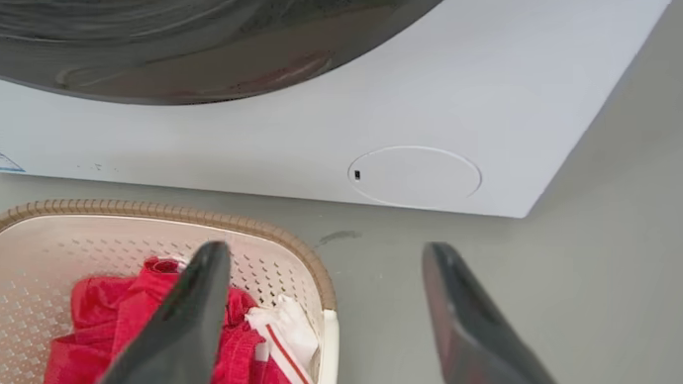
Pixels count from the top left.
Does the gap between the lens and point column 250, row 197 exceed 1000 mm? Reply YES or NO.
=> NO.
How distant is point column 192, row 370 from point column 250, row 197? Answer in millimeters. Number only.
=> 458
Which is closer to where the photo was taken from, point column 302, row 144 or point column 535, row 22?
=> point column 535, row 22
